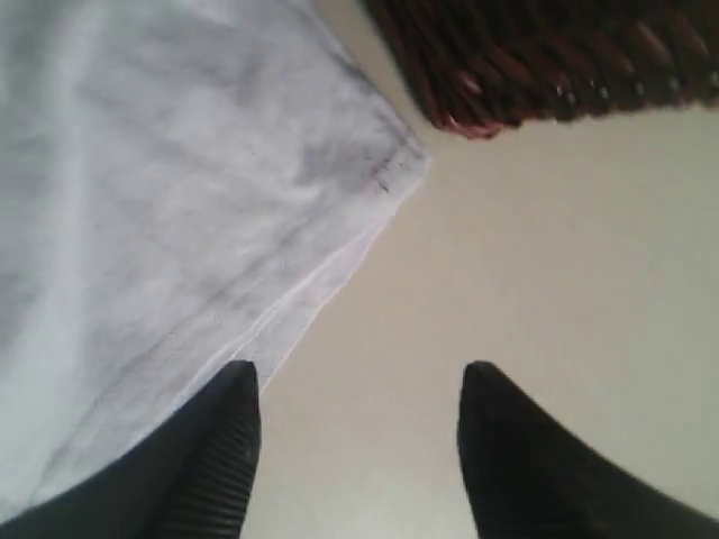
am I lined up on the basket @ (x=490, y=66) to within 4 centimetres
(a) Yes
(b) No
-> (b)
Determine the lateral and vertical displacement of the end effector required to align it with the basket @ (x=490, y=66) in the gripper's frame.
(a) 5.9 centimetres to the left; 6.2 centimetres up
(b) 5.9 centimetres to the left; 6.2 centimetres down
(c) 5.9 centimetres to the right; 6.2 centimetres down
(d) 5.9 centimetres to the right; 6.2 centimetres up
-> (d)
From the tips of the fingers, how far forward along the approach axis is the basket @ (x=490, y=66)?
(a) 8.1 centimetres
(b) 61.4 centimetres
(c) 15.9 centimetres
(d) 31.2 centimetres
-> (c)
